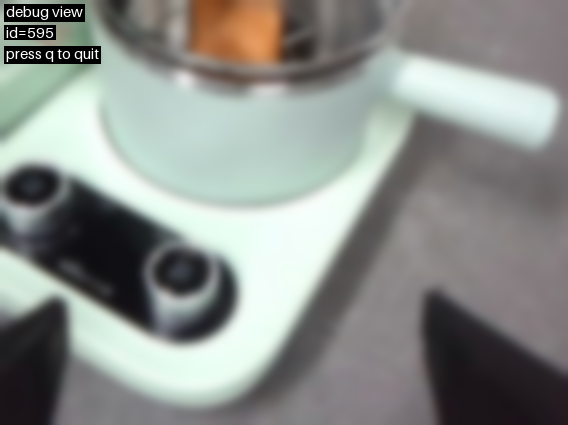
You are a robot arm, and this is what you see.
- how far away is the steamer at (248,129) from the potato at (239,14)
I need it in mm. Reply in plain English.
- The actual distance between the potato at (239,14) and the steamer at (248,129) is close to 61 mm.
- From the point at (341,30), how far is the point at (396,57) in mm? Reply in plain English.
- The distance separating the point at (341,30) and the point at (396,57) is roughly 51 mm.
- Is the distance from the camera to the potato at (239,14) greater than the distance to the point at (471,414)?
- yes
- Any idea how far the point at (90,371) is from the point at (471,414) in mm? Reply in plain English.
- Straight-line distance, the point at (90,371) to the point at (471,414): 282 mm.
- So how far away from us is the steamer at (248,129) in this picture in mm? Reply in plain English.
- Seen from the camera, the steamer at (248,129) lies at a depth of 309 mm.
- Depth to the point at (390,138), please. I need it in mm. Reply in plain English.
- The range from the camera to the point at (390,138) is 399 mm.
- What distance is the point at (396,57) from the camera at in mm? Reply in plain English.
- As far as I can tell, the point at (396,57) is 342 mm from the camera.
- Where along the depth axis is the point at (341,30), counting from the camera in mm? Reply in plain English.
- The point at (341,30) sits 380 mm from the camera.
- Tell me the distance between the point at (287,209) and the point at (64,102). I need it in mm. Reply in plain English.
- As the crow flies, the point at (287,209) to the point at (64,102) is 142 mm.
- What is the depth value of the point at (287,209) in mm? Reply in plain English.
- Seen from the camera, the point at (287,209) lies at a depth of 361 mm.
